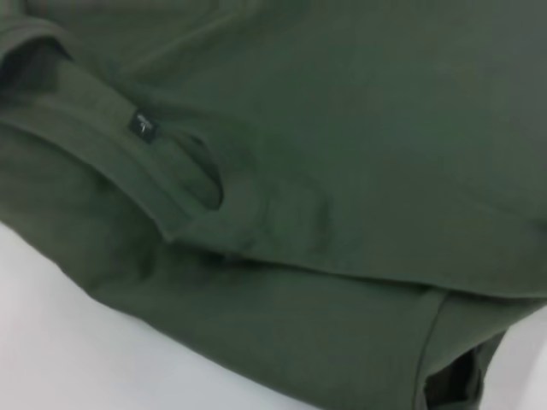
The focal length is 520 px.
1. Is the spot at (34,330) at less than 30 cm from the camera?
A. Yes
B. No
A. Yes
